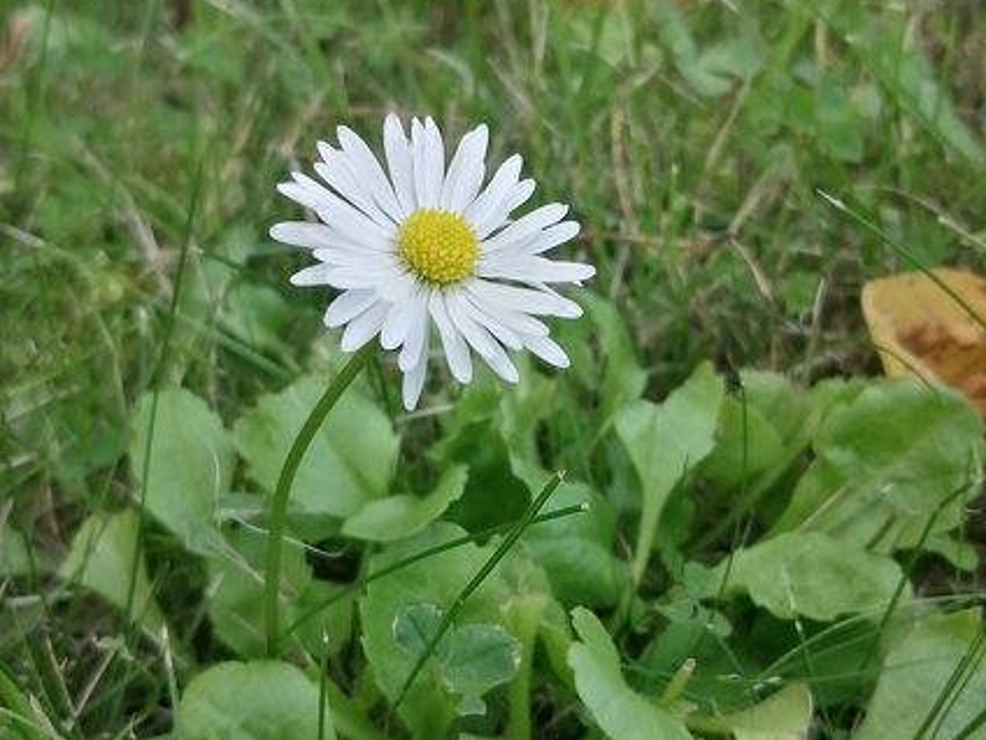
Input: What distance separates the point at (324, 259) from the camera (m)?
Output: 0.18 m.
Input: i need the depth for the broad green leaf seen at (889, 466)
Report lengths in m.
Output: 0.21 m.
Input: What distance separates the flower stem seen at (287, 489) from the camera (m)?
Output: 0.18 m.
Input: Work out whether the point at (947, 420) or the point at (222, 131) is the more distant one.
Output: The point at (222, 131).
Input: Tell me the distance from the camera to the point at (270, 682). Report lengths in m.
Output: 0.20 m.
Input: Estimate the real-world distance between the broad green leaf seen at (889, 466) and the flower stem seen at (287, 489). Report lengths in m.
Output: 0.06 m.
